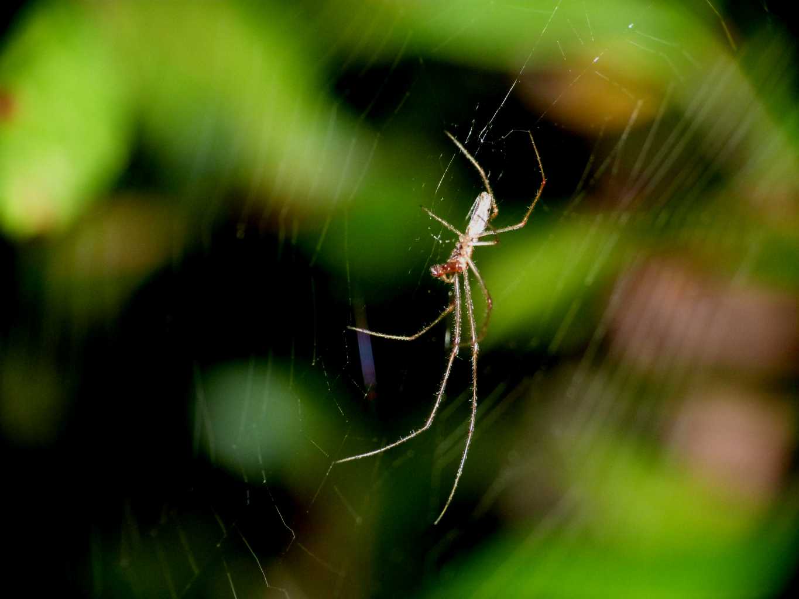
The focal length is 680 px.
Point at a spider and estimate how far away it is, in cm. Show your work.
Position in the image: (452, 278)
Opposite edges: (436, 520), (529, 134)
Size in pixels = sqrt((529 - 436)^2 + (520 - 134)^2) = 397 px
True size: about 3.2 cm
Depth = focal length * true size / size in pixels = 680 * 3.2 / 397 = 5.5 cm
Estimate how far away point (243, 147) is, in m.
0.043
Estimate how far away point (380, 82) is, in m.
0.045
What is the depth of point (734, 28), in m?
0.052
